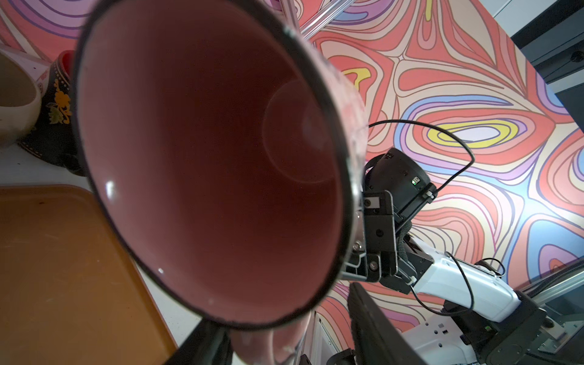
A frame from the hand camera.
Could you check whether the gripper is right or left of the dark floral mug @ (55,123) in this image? Right
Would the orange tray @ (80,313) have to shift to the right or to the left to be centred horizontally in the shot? Right
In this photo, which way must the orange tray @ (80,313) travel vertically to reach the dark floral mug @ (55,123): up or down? Up
